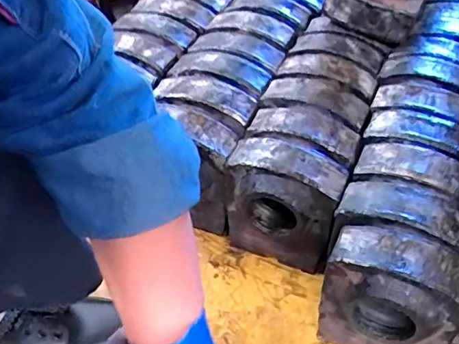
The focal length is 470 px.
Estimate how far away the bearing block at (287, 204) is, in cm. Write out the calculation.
Edges: (297, 140), (262, 255)
True span ≈ 16.6 cm
Span in the image = √((297 - 262)² + (255 - 140)²) = 120 px
Depth = focal length × true span / span in the image = 470 × 16.6 / 120 = 65.0 cm
